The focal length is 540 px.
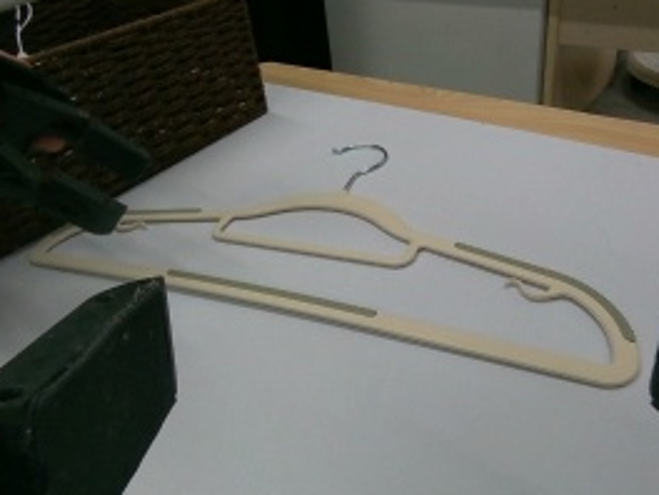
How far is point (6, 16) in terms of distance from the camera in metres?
0.299

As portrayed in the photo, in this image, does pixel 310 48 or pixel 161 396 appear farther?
pixel 310 48

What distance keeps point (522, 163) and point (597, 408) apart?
22.6 centimetres

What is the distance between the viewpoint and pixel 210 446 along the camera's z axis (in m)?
0.257

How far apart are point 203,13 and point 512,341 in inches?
15.25

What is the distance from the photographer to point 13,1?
0.297m

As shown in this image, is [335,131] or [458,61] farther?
[458,61]

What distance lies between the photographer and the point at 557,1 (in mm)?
1375

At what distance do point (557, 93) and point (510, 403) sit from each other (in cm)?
149.4

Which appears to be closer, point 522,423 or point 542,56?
point 522,423

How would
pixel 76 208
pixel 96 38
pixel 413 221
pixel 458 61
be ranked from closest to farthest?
1. pixel 76 208
2. pixel 413 221
3. pixel 96 38
4. pixel 458 61

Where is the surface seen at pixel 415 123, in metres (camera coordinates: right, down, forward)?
(0.080, -0.113, 0.498)

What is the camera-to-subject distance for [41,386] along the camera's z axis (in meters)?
0.064

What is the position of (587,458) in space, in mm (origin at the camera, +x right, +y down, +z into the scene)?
(109, 89, 218)

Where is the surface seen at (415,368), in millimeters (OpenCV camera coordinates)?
(44, 62, 273)

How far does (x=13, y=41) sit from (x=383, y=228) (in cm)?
48.8

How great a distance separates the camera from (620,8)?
1292 millimetres

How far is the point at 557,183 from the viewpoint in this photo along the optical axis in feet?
1.259

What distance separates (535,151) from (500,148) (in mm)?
28

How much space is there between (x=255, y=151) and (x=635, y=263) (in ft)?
1.085

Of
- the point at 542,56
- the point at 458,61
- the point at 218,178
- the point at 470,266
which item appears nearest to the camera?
the point at 470,266

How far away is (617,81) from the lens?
74.80 inches

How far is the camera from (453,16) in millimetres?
1510
